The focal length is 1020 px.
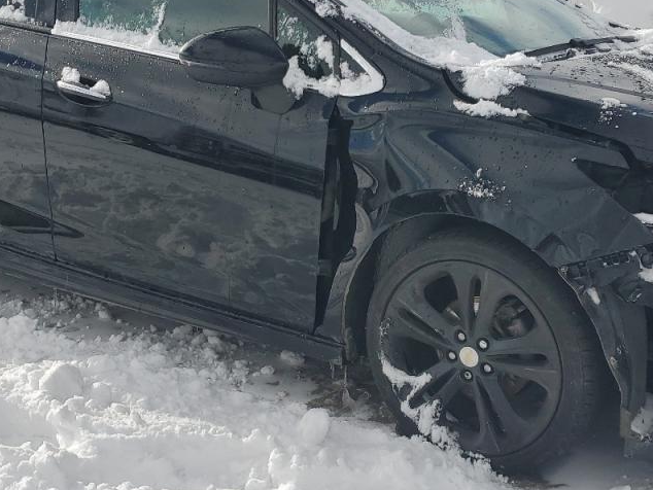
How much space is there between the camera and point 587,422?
2.77 metres

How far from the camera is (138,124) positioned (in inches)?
131

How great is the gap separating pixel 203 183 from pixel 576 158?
1.18m

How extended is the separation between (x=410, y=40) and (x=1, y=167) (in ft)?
5.35

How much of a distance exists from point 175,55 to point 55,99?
0.51 m

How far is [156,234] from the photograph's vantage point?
134 inches

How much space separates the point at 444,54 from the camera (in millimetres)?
3015

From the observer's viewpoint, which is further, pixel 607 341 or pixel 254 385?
pixel 254 385

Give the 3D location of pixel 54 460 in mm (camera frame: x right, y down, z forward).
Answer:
(-751, 595, 2883)

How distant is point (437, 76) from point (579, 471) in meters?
1.23

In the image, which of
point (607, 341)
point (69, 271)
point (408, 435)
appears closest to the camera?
point (607, 341)

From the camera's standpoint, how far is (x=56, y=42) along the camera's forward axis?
11.7ft

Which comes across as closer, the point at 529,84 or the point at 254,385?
the point at 529,84

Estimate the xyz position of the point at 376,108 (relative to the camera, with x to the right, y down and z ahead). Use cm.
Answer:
(14, -39, 295)

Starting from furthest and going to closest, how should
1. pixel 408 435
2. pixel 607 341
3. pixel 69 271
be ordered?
pixel 69 271 > pixel 408 435 > pixel 607 341

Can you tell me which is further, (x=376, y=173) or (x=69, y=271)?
(x=69, y=271)

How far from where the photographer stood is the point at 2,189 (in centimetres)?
378

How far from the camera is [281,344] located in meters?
3.23

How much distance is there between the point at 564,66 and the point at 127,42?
1430 mm

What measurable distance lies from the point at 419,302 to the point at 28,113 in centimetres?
160

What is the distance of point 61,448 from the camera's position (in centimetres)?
304

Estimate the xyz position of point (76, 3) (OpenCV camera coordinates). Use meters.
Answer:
(-0.87, -0.84, 3.58)

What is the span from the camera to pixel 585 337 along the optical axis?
2.69 meters
